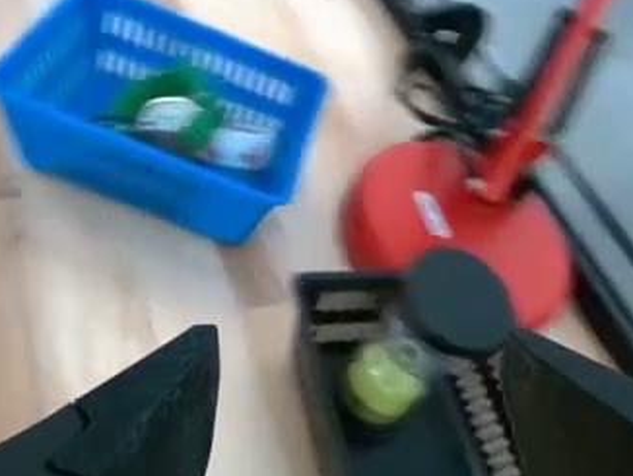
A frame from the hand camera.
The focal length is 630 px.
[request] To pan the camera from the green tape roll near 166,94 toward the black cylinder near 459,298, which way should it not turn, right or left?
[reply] left
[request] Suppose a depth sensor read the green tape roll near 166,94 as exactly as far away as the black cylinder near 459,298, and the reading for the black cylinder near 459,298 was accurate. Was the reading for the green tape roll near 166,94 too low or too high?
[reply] too low
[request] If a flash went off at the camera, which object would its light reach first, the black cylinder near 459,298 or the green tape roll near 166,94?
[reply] the black cylinder
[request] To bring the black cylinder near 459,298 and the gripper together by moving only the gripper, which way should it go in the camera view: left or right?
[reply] right
